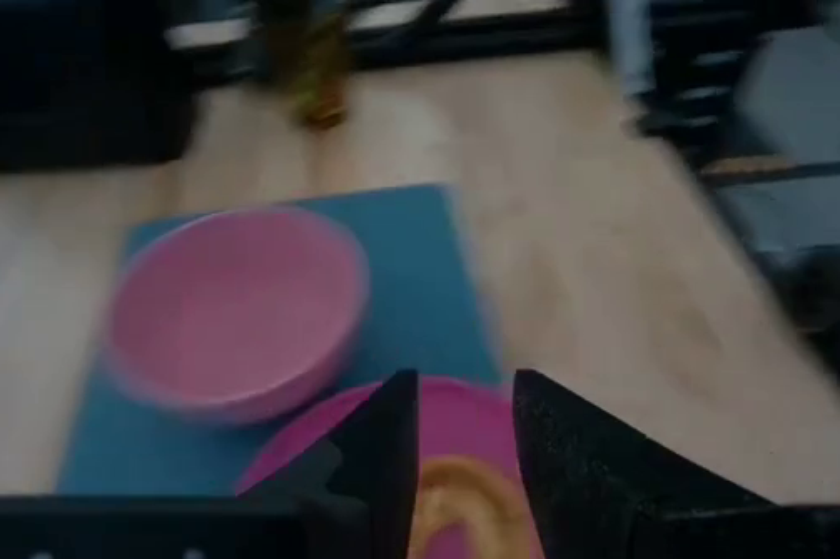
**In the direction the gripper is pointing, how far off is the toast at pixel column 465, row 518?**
5.0 inches.

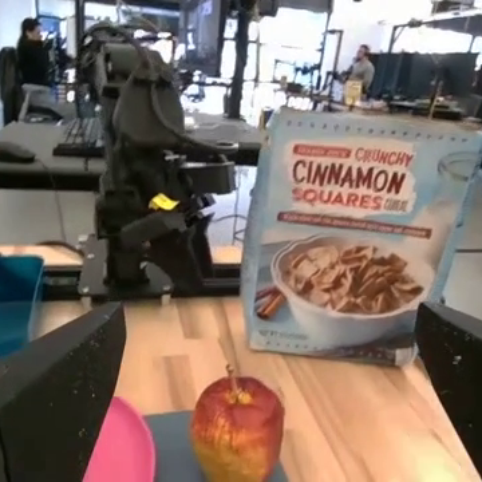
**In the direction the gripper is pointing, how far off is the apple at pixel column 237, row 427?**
5.9 inches.

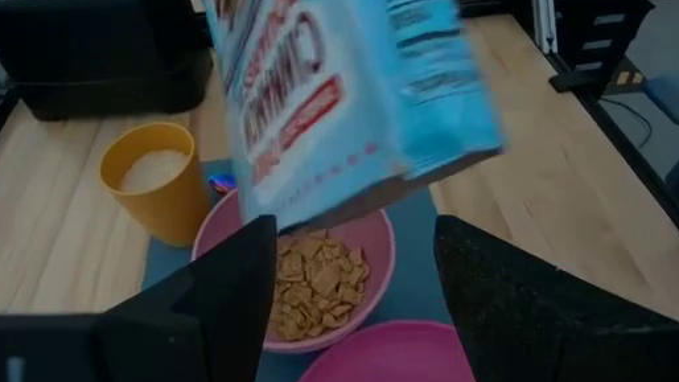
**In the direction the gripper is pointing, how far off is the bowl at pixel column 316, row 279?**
8.0 inches.

